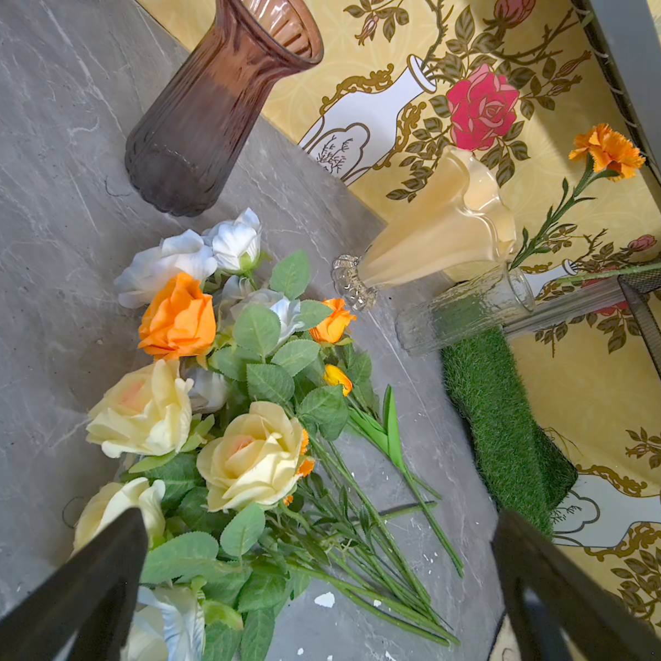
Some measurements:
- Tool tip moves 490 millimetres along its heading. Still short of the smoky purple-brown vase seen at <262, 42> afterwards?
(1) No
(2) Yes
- 1
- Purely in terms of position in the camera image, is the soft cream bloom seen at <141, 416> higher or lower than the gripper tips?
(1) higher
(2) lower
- 1
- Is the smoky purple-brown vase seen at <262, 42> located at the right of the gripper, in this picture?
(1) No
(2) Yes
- 1
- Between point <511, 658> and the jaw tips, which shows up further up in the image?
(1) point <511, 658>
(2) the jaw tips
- 2
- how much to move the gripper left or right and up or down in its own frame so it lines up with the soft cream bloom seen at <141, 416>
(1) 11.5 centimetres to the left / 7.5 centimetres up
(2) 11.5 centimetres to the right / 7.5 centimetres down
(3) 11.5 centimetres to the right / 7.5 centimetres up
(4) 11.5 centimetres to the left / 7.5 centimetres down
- 4
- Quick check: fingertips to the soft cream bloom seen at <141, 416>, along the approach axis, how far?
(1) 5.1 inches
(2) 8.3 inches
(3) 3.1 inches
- 1
